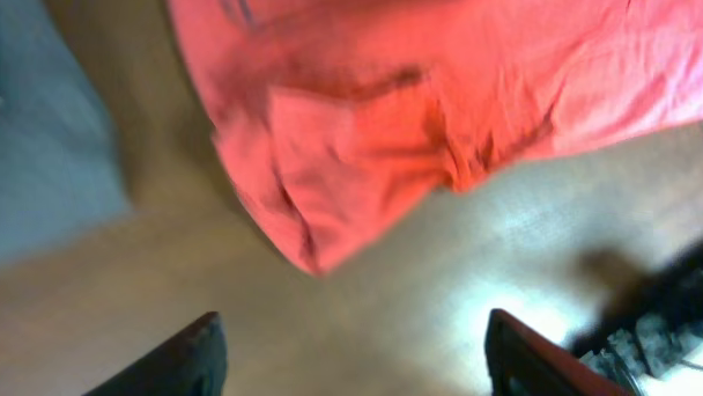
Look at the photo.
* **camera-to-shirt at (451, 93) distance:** 35 centimeters.
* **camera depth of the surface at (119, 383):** 6 centimeters.
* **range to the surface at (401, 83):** 34 centimeters.
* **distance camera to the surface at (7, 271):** 26 centimeters.
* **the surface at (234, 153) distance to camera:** 26 centimeters.
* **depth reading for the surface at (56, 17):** 27 centimeters.
